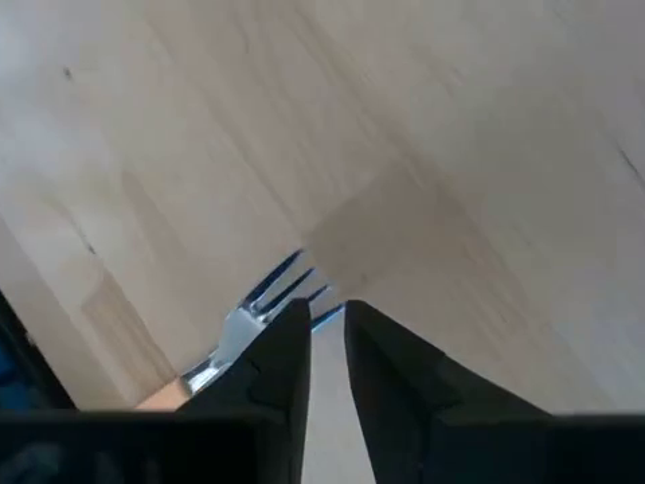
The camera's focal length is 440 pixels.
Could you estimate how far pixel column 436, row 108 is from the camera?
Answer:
Approximately 116 mm.
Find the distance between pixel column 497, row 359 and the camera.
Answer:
Roughly 126 mm.
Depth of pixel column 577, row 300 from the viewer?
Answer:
The depth is 113 mm.
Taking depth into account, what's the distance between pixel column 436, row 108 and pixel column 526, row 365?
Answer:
Roughly 74 mm in a straight line.
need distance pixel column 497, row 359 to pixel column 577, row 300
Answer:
I get 27 mm.
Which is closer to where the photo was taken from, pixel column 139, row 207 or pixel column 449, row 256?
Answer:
That would be pixel column 449, row 256.
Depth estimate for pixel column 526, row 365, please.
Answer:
123 mm, roughly.
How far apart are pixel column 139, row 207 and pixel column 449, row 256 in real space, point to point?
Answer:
That's roughly 121 mm.
